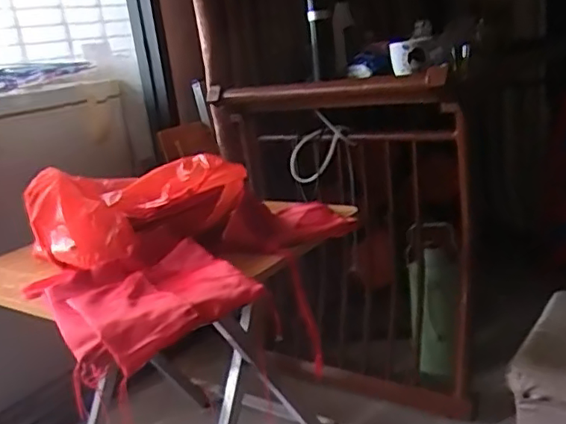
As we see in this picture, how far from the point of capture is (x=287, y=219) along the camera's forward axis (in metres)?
1.143

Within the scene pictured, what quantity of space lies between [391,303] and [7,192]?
3.612 feet

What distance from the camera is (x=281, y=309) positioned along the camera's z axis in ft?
5.967

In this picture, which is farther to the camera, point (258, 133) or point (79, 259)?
point (258, 133)

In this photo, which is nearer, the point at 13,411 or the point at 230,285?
the point at 230,285

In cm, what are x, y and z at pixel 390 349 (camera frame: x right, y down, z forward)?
(29.6, 38.0, 163.0)

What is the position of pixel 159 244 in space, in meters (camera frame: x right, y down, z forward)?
(-0.208, 0.055, 0.992)

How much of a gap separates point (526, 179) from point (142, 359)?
1.861 meters

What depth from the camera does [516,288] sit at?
1877 mm

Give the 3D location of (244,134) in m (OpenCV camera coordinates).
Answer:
(-0.104, -0.209, 1.593)

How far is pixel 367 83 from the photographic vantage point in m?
1.283

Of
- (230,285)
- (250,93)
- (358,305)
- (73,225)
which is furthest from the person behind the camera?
(358,305)

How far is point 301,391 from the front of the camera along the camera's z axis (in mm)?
1481

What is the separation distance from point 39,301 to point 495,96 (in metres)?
1.715

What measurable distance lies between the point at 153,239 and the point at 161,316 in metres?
0.251

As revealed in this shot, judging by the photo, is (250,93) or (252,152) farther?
(252,152)

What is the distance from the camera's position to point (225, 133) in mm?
1648

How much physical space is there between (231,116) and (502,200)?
101.9cm

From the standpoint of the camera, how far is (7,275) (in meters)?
1.054

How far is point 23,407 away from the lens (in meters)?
1.524

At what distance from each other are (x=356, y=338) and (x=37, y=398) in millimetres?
859

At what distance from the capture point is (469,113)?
1957 millimetres

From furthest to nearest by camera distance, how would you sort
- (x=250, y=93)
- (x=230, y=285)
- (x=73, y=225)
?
(x=250, y=93) > (x=73, y=225) > (x=230, y=285)
